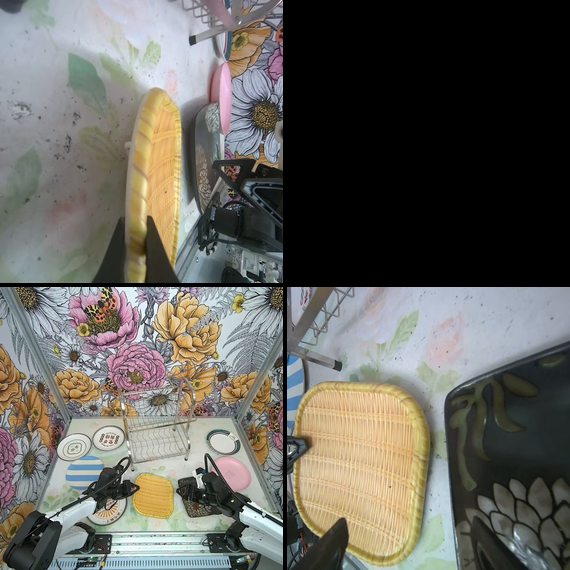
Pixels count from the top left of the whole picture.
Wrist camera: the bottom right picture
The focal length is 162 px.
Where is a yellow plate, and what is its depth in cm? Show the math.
Pixel: (362, 456)
Opposite edges: (356, 557), (364, 382)
Span in the image = sqrt((364 - 356)^2 + (557 - 382)^2) = 175 px
Physical span: about 20.5 cm
Distance from the camera = focal length * physical span / span in the image = 162 * 20.5 / 175 = 19.0 cm
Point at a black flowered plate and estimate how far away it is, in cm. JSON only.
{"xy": [557, 443], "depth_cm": 10.2}
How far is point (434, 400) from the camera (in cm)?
16.9
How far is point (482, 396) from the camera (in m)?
0.121
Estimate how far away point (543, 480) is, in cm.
10.6
